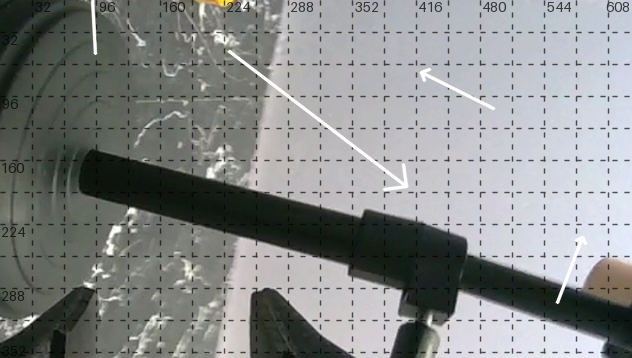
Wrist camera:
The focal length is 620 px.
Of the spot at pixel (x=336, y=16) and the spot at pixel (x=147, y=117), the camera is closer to the spot at pixel (x=147, y=117).
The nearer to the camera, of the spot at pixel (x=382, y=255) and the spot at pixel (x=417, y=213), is the spot at pixel (x=382, y=255).
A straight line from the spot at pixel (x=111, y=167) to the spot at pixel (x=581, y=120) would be 579 millimeters long.
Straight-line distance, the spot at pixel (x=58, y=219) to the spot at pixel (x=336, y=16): 523 millimeters.
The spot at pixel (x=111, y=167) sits 203 millimeters from the camera.
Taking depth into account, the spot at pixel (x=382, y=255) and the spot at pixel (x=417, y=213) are 516 millimeters apart.
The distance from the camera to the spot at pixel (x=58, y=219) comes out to 195 millimeters.
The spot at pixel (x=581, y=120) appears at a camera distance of 678 millimeters.
